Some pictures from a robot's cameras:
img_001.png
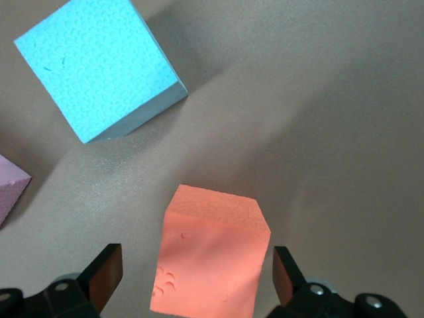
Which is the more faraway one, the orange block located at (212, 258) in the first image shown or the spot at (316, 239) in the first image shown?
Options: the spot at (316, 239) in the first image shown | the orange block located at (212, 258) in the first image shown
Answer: the spot at (316, 239) in the first image shown
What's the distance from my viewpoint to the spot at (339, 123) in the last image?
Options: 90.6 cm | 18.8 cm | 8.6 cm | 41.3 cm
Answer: 18.8 cm
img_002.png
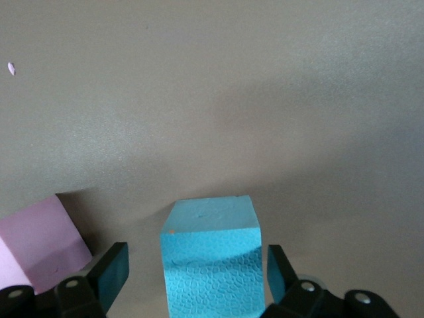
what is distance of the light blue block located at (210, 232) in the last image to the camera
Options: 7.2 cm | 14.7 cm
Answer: 14.7 cm
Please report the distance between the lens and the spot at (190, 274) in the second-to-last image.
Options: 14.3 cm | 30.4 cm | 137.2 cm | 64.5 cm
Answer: 14.3 cm
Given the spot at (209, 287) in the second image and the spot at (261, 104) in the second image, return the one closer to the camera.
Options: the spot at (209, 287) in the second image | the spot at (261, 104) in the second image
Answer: the spot at (209, 287) in the second image
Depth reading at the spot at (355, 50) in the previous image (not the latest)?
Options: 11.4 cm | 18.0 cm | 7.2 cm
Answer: 18.0 cm
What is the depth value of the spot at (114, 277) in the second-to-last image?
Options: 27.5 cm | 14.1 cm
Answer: 14.1 cm
